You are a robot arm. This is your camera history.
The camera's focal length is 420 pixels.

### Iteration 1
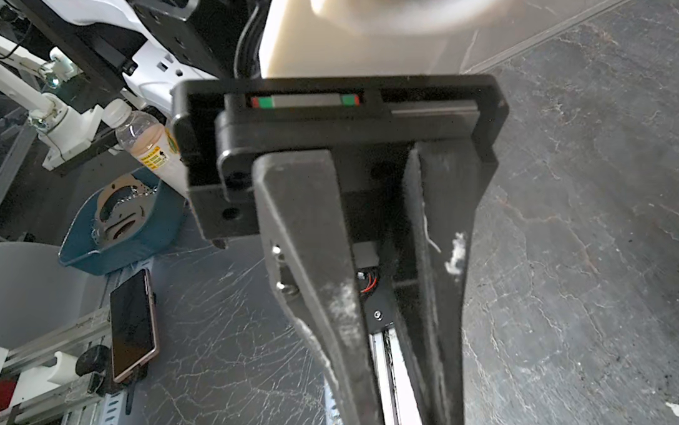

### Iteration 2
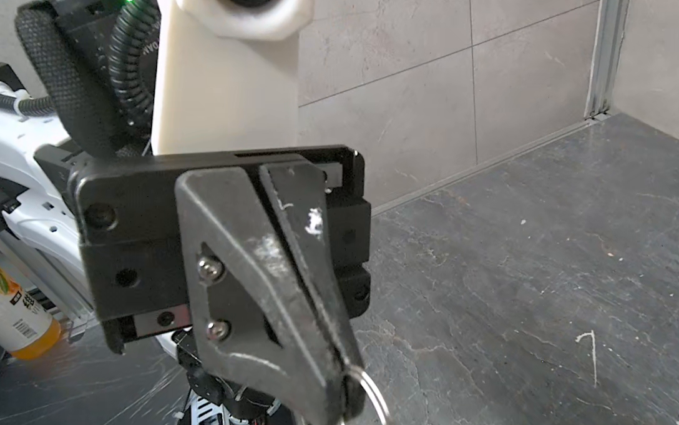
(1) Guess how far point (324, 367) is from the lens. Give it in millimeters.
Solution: 94 mm
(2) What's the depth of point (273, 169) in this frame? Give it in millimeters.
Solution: 140 mm
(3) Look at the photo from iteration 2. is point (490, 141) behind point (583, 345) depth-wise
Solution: Yes
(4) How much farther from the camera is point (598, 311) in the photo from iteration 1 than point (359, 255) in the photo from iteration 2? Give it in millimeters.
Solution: 182 mm
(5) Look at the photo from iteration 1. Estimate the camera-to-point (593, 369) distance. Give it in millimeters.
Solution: 346 mm
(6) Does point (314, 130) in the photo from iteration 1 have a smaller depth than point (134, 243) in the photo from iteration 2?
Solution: Yes
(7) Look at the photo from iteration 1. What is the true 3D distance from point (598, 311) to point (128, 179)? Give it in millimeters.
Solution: 813 mm
